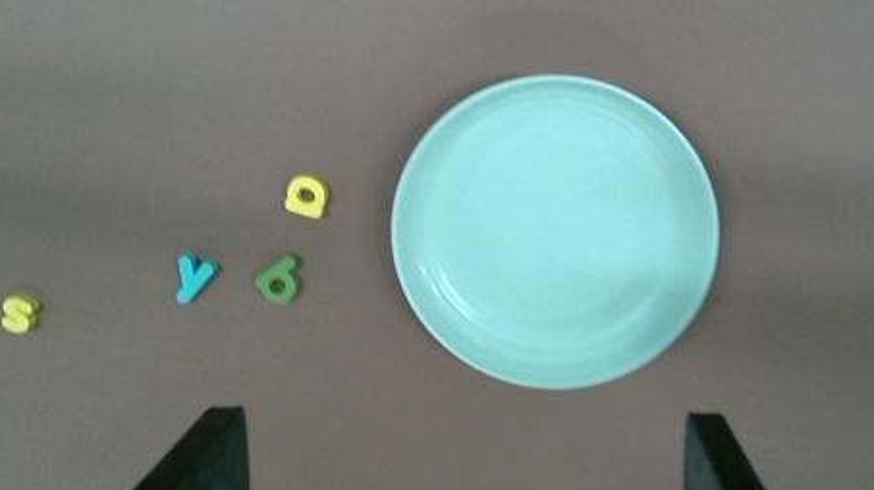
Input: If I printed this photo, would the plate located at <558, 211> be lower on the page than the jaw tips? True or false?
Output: false
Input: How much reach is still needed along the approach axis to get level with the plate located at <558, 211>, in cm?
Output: 30.7
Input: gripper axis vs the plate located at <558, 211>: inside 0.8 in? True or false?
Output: false
